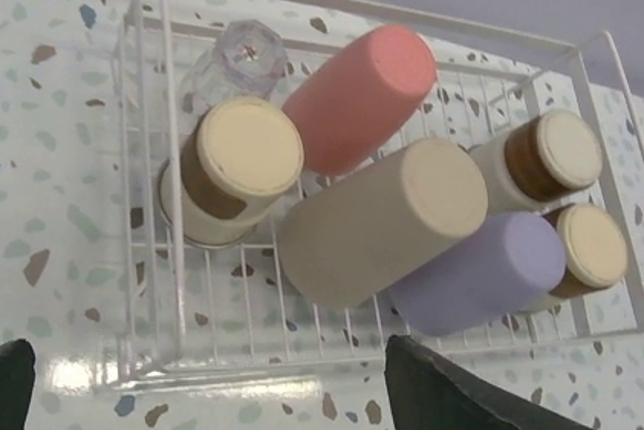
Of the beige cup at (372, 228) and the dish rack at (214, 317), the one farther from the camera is the dish rack.
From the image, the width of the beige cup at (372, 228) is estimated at 67 millimeters.
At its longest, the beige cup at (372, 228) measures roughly 145 millimeters.
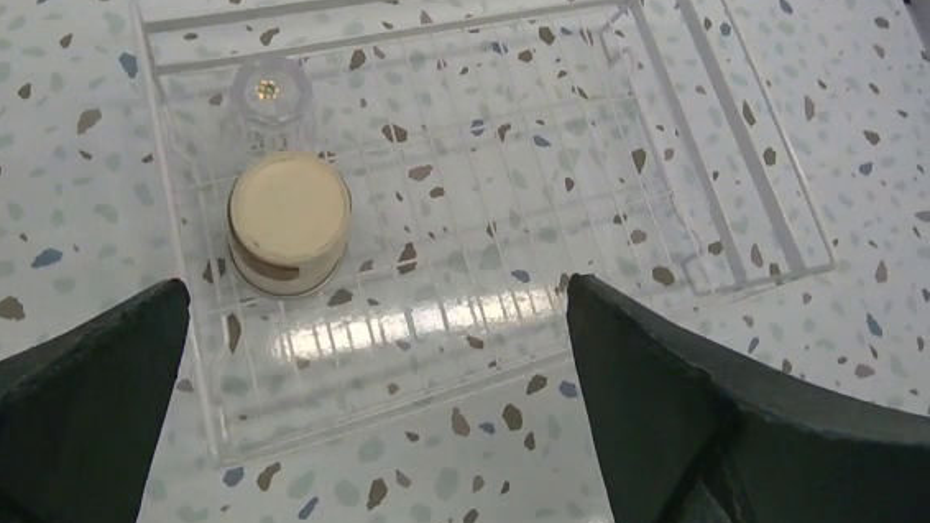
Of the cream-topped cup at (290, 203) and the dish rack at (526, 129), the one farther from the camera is the dish rack.
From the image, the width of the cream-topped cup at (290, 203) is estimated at 62 millimeters.
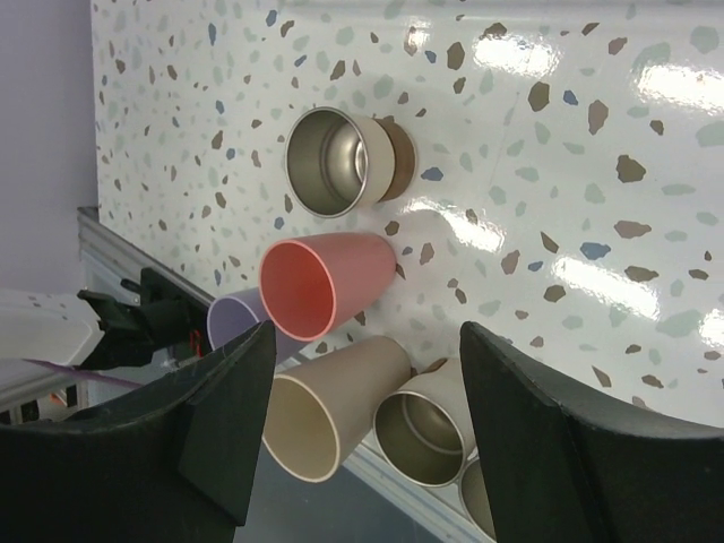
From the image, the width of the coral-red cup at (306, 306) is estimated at 72 millimeters.
